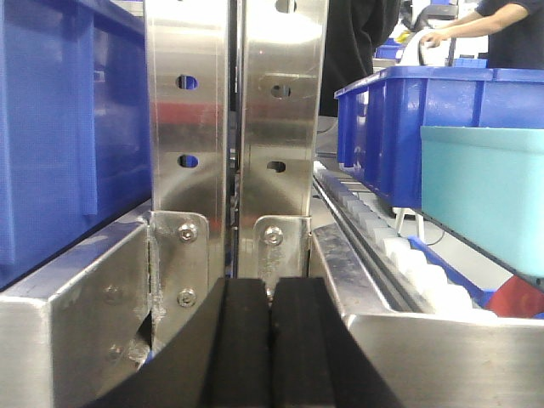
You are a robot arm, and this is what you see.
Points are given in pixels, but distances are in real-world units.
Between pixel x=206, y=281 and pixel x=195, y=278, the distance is 0.8 centimeters.
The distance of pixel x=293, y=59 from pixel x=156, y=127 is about 9.2 centimeters.
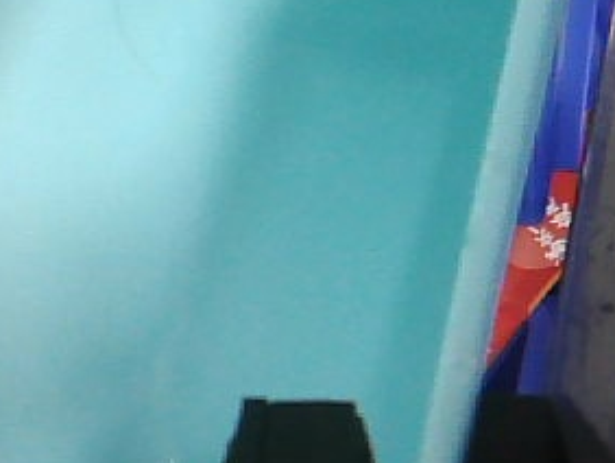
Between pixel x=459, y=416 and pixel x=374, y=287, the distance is 11.1 centimeters.
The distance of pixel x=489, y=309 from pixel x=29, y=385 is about 13.2 centimeters.
